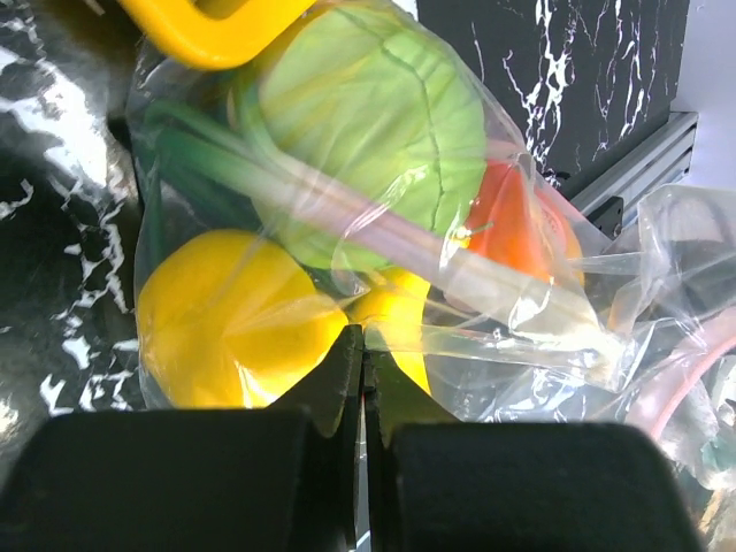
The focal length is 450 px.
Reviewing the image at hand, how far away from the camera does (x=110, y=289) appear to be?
0.181 meters

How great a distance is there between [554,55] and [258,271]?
0.986 ft

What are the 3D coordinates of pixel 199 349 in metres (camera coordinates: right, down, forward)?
(-0.054, 0.022, 0.141)

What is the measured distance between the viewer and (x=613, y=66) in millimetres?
388

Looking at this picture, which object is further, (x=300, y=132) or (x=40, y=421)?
(x=40, y=421)

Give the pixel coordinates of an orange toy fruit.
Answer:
[518, 223]

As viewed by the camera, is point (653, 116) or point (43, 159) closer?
point (43, 159)

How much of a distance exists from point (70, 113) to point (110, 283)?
2.55 inches

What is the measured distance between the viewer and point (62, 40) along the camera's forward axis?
0.487 feet

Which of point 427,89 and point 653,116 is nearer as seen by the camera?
point 427,89

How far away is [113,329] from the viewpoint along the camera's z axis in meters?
0.186

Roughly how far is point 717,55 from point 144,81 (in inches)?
24.43

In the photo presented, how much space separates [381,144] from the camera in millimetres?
145

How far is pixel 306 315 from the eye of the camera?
0.143 meters

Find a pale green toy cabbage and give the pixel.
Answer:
(368, 127)

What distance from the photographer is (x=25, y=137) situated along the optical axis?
5.89 inches

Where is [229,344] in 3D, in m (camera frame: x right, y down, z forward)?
(-0.044, 0.020, 0.140)

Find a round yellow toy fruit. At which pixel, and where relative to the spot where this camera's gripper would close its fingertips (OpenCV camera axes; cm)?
(236,322), offset (-4.0, -0.6, -0.8)

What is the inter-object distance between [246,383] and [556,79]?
0.326 meters

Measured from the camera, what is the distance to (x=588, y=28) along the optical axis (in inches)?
13.60
